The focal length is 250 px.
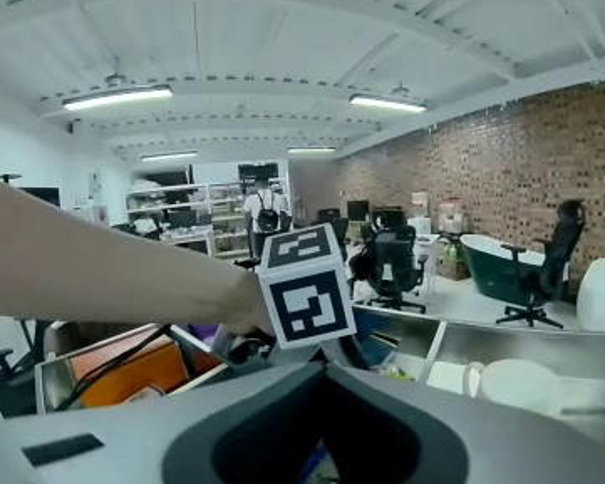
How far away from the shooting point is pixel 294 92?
10.062ft

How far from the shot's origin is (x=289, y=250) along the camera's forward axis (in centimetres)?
22.2

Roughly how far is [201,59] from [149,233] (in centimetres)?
261.9

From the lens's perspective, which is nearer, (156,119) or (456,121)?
(456,121)

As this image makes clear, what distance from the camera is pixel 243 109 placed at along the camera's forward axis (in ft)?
12.389

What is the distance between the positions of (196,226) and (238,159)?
57.87 inches

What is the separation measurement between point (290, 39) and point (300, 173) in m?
2.728

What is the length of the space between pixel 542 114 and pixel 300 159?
387.7cm

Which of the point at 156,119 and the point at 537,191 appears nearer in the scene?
the point at 537,191

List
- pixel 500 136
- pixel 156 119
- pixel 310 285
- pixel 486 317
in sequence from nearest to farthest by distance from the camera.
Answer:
pixel 310 285
pixel 486 317
pixel 500 136
pixel 156 119

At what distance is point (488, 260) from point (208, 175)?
4.490 meters

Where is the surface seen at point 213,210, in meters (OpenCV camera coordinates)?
(-1.644, -0.584, 4.584)

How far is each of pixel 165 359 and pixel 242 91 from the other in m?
3.354

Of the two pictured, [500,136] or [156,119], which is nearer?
[500,136]

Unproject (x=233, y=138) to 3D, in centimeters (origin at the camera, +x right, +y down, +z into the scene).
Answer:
(-127.1, -188.0, 438.8)

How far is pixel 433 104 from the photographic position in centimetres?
334.7

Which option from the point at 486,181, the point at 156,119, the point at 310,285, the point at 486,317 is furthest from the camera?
the point at 156,119

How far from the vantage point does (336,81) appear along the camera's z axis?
3.064 m

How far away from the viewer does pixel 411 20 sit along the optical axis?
162.8 centimetres

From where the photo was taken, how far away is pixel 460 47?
181.5cm

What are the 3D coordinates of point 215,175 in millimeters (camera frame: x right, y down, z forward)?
(-1586, -1205, 4435)

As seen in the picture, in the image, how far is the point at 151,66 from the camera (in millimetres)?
2254

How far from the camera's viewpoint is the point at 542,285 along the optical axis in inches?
57.58
